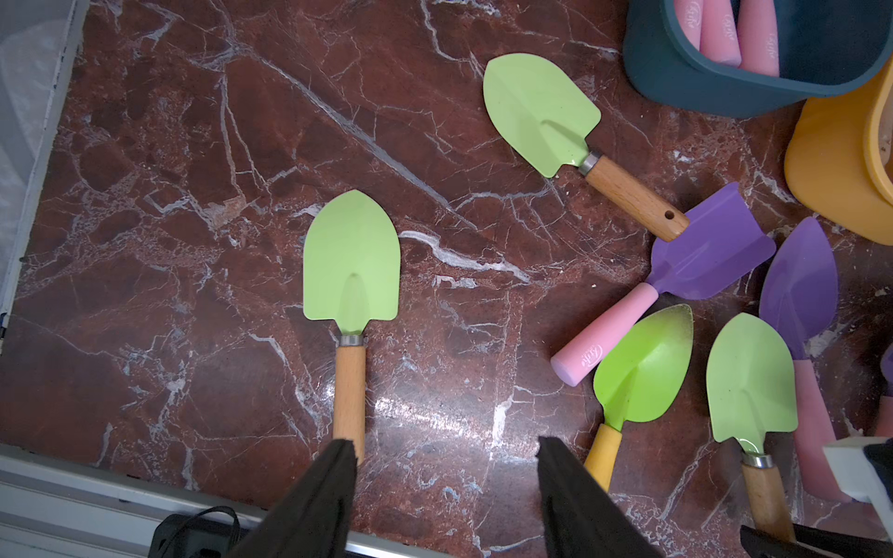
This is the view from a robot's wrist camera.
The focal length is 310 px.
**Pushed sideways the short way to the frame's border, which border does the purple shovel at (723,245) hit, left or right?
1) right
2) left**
1

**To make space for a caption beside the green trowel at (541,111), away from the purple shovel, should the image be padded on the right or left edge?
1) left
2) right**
1

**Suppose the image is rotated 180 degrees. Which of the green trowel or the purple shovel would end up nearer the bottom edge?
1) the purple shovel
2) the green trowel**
2

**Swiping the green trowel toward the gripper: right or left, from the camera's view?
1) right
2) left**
2

